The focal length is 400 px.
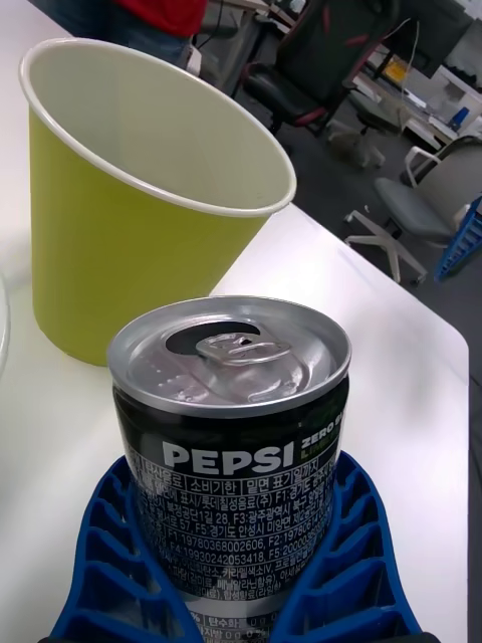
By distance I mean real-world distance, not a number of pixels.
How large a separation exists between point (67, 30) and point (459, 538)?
1331mm

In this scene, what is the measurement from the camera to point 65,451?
1.095 ft

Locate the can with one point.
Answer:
(232, 442)

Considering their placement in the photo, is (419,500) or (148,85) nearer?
(148,85)

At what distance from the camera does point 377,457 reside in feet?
1.604

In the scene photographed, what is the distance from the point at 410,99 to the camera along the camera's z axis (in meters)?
2.941

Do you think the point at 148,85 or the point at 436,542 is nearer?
the point at 148,85

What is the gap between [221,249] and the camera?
283 mm

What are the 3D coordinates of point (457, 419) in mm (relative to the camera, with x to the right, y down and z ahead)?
(341, 150, 613)

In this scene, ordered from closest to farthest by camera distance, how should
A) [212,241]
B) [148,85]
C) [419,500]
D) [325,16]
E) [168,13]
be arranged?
[212,241] → [148,85] → [419,500] → [168,13] → [325,16]

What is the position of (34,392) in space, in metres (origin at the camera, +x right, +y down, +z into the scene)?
(-0.184, 0.062, 0.352)

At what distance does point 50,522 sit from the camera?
29.9 centimetres

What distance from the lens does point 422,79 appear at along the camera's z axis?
3010mm

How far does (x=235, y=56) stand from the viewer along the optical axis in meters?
2.788

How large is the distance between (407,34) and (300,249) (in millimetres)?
2620

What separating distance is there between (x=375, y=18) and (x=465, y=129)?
135.0cm

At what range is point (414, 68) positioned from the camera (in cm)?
258.0

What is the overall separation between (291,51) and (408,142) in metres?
2.774
